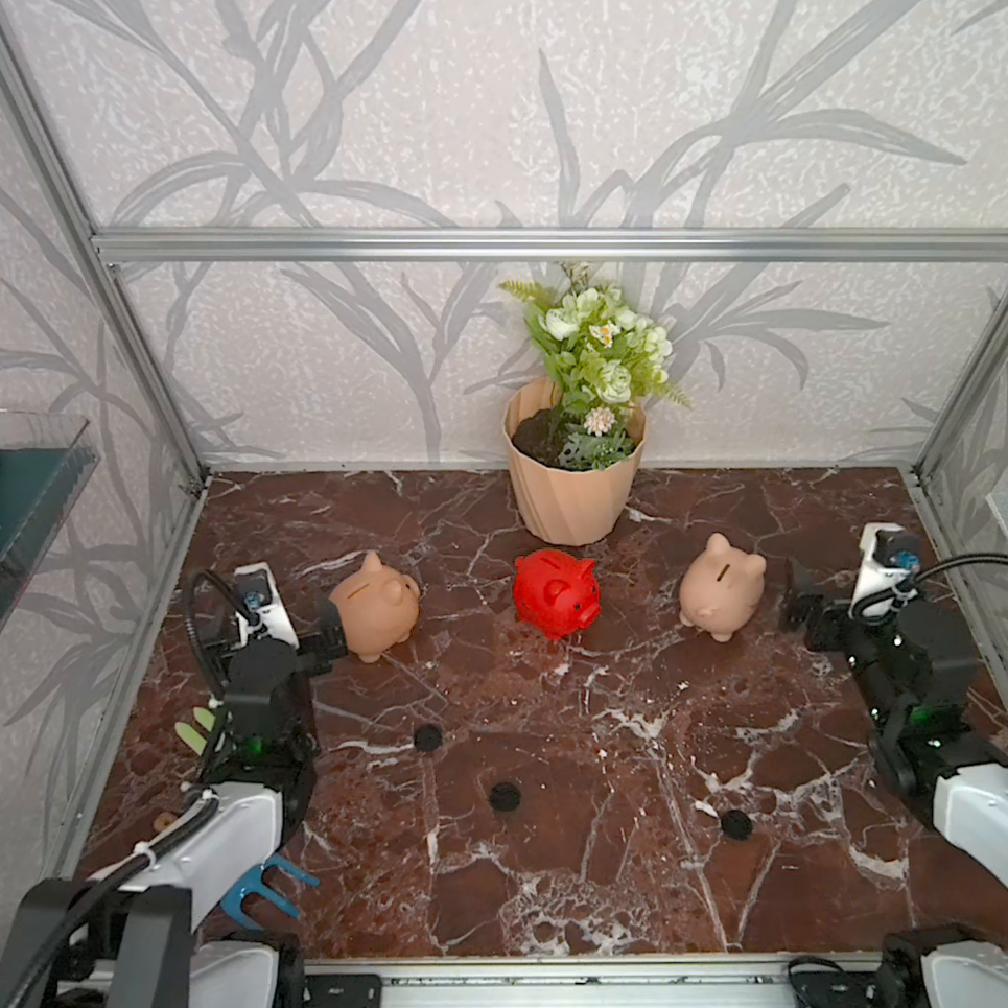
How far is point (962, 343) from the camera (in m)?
1.103
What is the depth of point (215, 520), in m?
1.165
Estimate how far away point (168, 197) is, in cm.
93.0
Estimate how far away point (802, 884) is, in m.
0.837
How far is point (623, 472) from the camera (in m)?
0.988
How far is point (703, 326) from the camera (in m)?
1.080
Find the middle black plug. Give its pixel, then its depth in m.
(505, 796), 0.899 m
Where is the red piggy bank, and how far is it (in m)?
(554, 592), 0.956 m
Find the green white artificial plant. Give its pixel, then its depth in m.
(596, 355), 0.932 m
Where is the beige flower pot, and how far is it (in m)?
(575, 472), 0.976 m
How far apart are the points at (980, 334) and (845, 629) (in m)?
0.609
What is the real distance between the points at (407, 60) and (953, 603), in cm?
97.6
